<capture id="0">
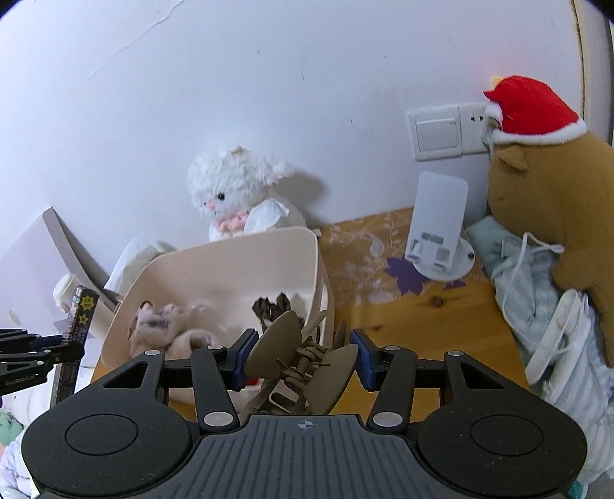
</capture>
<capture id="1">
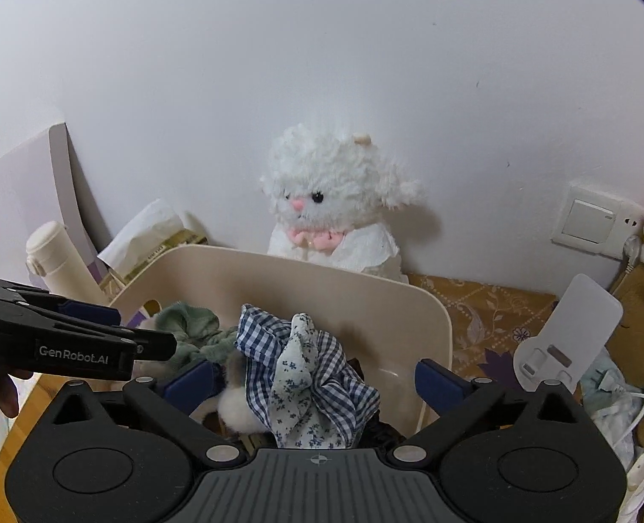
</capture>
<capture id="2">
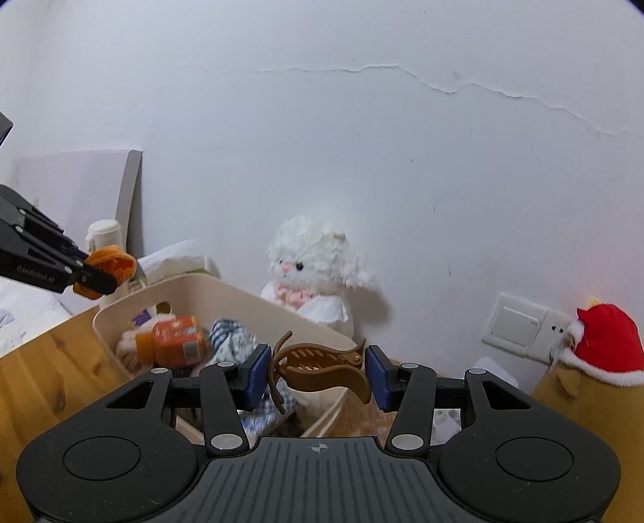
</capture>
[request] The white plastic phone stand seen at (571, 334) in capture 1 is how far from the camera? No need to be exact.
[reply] approximately 9 inches
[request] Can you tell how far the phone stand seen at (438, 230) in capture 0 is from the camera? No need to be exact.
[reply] approximately 13 inches
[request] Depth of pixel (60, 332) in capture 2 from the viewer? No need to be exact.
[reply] approximately 16 inches
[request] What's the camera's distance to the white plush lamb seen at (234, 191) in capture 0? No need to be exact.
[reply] approximately 15 inches
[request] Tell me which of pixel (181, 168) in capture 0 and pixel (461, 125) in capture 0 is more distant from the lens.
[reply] pixel (181, 168) in capture 0
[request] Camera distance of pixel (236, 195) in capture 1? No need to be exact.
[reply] approximately 17 inches
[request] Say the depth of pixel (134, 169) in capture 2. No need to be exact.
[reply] approximately 24 inches
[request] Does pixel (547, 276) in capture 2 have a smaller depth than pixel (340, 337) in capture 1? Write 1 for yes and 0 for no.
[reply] 0
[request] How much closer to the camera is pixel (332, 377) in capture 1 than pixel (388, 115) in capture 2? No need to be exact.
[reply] 8 inches
